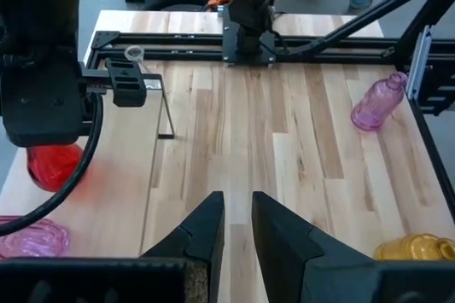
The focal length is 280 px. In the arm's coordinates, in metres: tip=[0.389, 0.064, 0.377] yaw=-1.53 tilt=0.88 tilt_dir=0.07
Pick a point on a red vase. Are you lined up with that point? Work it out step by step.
Red vase: pixel (54, 159)
Spot straight below the gripper: (231, 289)
Gap right in the picture: about -0.208 m
Gap up in the picture: about 0.122 m
Picture right, in the arm's axes = (cos(yaw), sin(yaw)) = (cos(-1.53), sin(-1.53)) = (0.041, -0.999)
Picture up, in the arm's axes = (-sin(yaw), cos(yaw)) = (0.999, 0.041)
Move = gap right * picture right + gap up * picture up = -0.208 * (0.041, -0.999) + 0.122 * (0.999, 0.041) = (0.113, 0.213) m
Goal = tip + move = (0.389, 0.064) + (0.113, 0.213) = (0.502, 0.277) m
Length of the move = sqrt(0.113^2 + 0.213^2) = 0.241 m
Lined up (within 0.02 m)? 0.241 >= 0.02, so no
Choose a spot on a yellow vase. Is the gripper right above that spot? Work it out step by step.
Yellow vase: pixel (423, 247)
Spot straight below the gripper: (231, 289)
Gap right in the picture: about 0.265 m
Gap up in the picture: about 0.043 m
Picture right, in the arm's axes = (cos(yaw), sin(yaw)) = (cos(-1.53), sin(-1.53)) = (0.041, -0.999)
Picture up, in the arm's axes = (-sin(yaw), cos(yaw)) = (0.999, 0.041)
Move = gap right * picture right + gap up * picture up = 0.265 * (0.041, -0.999) + 0.043 * (0.999, 0.041) = (0.054, -0.263) m
Goal = tip + move = (0.389, 0.064) + (0.054, -0.263) = (0.443, -0.199) m
Length of the move = sqrt(0.054^2 + (-0.263)^2) = 0.268 m
Lined up (within 0.02 m)? 0.268 >= 0.02, so no
